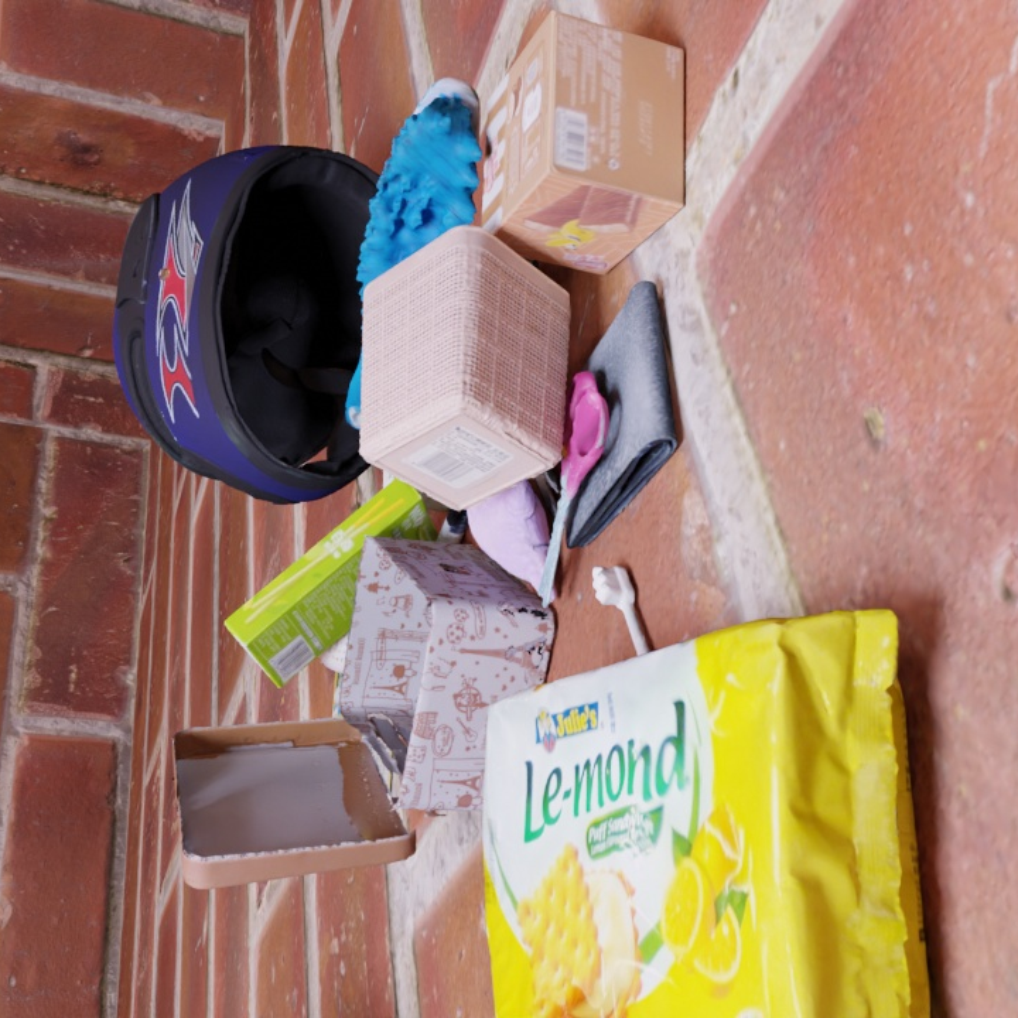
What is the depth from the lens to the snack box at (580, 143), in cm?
69.0
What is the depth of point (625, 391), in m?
0.68
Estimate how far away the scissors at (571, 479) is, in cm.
69.7
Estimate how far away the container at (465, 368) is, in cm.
68.6
